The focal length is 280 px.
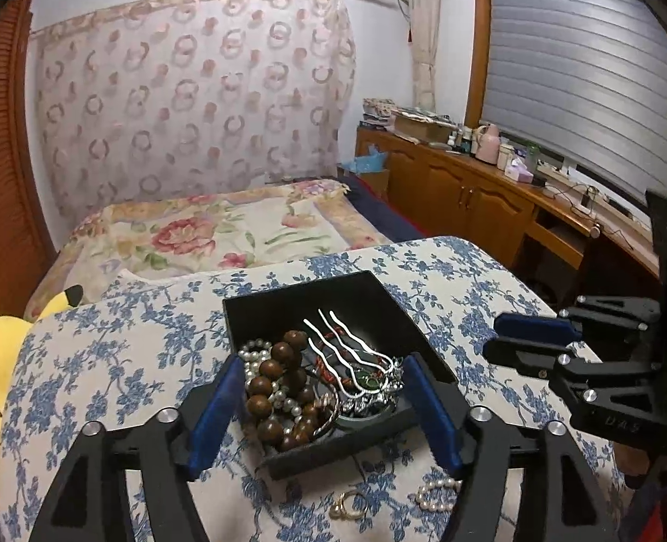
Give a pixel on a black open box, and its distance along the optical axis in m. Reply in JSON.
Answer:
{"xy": [279, 302], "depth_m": 0.225}

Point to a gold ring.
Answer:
[348, 506]

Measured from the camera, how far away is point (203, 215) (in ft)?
3.538

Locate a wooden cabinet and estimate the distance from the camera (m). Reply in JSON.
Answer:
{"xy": [464, 193], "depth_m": 1.378}

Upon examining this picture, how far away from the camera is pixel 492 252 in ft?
4.254

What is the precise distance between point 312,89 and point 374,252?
188.0 cm

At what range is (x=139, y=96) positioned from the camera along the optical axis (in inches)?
48.86

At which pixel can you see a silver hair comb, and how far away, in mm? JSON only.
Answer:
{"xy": [348, 350], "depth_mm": 226}

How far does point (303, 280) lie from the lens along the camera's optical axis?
1.066 feet

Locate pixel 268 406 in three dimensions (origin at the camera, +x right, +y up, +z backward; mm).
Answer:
(-33, -69, -132)

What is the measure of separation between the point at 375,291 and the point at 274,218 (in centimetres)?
92.3

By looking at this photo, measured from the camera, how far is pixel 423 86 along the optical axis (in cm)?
171.2

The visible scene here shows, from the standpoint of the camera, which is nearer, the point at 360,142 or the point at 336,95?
the point at 336,95

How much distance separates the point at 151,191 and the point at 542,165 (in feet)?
8.260

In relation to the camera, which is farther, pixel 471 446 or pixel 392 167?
pixel 392 167

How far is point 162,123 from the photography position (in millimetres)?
1429

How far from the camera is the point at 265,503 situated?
0.132 meters

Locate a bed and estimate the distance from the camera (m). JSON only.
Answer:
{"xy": [215, 239], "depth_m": 0.932}

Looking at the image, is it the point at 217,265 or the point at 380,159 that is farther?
the point at 380,159

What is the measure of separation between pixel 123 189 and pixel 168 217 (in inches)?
36.87

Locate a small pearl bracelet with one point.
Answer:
(439,494)

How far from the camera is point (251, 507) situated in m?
0.128

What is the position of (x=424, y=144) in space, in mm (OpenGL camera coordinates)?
(566, 789, -1576)
